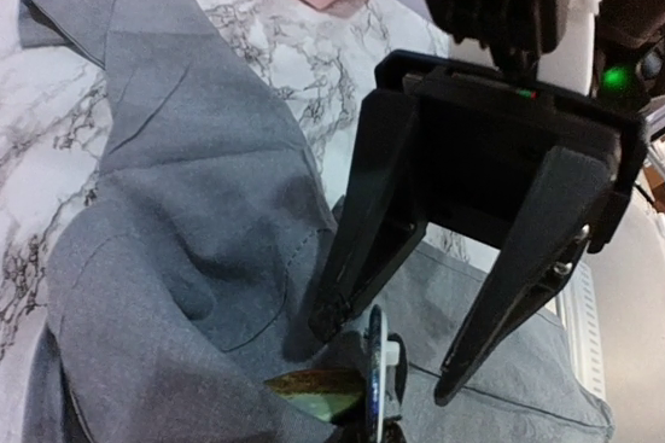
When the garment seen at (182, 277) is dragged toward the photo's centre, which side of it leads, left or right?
right
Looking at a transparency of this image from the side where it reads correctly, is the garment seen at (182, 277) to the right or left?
left
